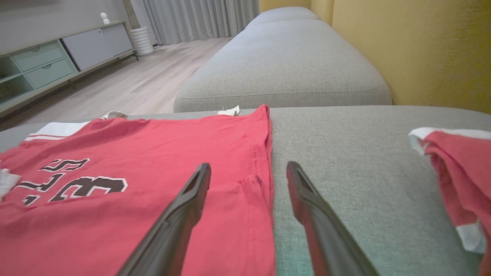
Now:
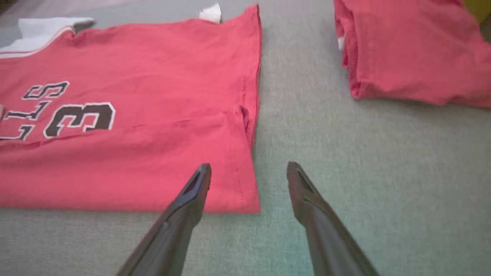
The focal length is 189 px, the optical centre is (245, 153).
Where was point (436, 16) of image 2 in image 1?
out of view
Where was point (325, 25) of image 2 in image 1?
[407, 178]
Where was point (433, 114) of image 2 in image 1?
out of view
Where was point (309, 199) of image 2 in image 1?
on the gripper
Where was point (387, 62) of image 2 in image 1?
out of view
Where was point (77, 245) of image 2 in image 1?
out of view
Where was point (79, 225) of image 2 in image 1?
out of view
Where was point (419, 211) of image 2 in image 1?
out of view
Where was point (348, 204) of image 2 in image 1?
out of view
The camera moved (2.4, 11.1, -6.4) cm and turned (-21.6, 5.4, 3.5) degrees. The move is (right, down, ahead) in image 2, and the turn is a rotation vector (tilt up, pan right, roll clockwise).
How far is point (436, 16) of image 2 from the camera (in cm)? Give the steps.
In image 1: out of view, so can't triangulate
Estimated depth ≈ 16.6 cm
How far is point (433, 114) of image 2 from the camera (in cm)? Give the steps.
In image 1: out of view, so can't triangulate
Estimated depth ≈ 16.7 cm
